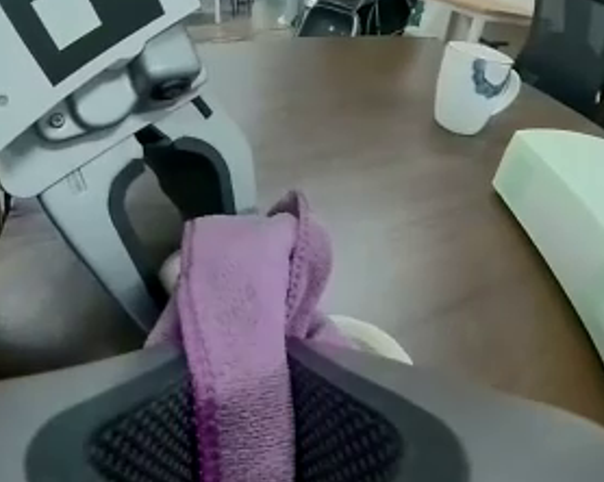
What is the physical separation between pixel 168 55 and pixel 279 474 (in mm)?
147

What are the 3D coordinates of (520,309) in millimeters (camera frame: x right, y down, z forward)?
(147, 50, 209)

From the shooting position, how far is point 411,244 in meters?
0.241

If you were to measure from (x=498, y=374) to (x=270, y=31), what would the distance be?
4.174 meters

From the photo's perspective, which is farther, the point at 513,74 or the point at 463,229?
the point at 513,74

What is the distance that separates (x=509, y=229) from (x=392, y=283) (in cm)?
13.0

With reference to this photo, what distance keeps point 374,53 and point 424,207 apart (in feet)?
1.516

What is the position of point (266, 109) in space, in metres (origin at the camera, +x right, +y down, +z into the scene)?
(-0.041, -0.157, 0.371)

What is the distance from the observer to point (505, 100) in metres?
0.361

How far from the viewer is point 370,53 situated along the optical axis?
22.83 inches

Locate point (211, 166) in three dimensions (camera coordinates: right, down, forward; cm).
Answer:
(-4.7, -3.9, 16.5)

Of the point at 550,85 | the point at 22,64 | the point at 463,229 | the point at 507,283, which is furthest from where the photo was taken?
the point at 550,85

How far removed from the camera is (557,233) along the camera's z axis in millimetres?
220

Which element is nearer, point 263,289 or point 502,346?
point 263,289

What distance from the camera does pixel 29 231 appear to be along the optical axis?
0.668 ft

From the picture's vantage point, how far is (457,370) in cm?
17.9

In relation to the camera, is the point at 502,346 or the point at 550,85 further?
the point at 550,85

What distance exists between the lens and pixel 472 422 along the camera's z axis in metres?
0.061

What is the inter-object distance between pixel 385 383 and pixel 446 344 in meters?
0.128

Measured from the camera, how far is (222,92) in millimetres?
398

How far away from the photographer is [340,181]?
286 millimetres

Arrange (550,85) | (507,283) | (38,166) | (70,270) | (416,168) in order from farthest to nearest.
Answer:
(550,85) > (416,168) > (507,283) > (70,270) > (38,166)

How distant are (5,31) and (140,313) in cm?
12.8
